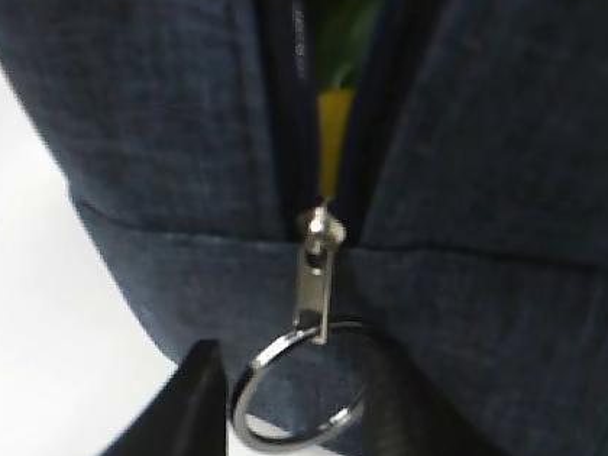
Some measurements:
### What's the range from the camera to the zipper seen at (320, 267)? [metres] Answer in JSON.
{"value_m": 0.106}

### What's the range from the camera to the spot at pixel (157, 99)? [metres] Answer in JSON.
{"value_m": 0.090}

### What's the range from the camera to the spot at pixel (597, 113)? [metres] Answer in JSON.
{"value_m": 0.073}

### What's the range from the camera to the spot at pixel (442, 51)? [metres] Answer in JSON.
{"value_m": 0.070}

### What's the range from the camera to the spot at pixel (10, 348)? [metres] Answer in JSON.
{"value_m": 0.215}

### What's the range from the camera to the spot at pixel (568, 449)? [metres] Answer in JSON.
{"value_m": 0.127}

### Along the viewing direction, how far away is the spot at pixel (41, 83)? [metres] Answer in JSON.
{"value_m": 0.092}

